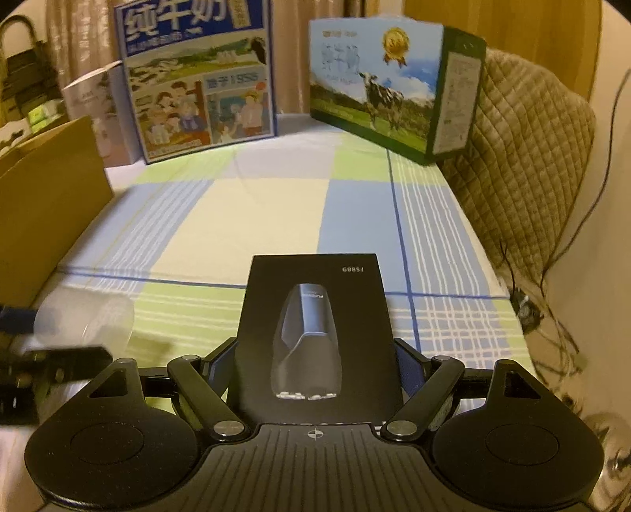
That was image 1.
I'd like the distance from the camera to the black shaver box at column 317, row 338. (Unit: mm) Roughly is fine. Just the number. 119
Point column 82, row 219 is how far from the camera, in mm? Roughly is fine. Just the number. 282
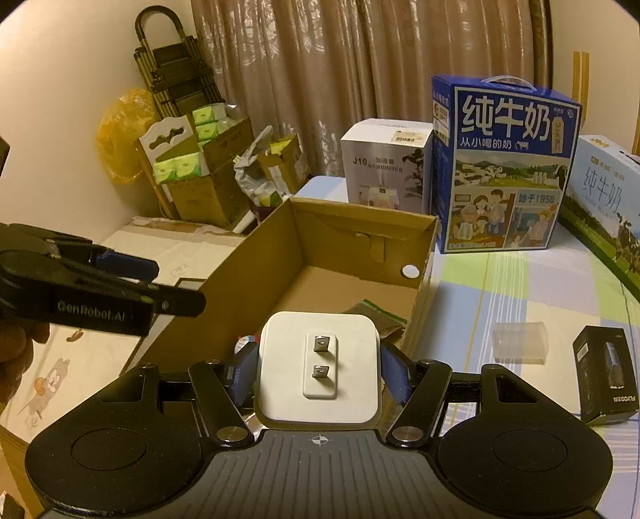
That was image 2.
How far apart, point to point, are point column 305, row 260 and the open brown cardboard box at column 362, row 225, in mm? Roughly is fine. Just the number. 136
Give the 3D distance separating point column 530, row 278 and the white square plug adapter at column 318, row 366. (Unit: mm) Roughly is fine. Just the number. 449
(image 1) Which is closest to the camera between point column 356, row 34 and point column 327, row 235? point column 327, row 235
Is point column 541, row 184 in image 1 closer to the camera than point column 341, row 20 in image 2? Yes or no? yes
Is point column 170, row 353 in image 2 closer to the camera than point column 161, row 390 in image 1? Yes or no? no
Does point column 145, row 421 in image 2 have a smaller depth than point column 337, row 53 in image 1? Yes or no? yes
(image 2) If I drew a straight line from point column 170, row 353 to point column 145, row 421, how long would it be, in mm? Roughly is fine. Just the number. 252
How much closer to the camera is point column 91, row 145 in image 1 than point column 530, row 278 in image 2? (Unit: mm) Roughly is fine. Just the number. 131
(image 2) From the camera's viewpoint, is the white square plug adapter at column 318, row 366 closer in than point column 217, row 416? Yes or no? no
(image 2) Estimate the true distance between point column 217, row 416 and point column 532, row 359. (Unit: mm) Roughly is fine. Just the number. 396
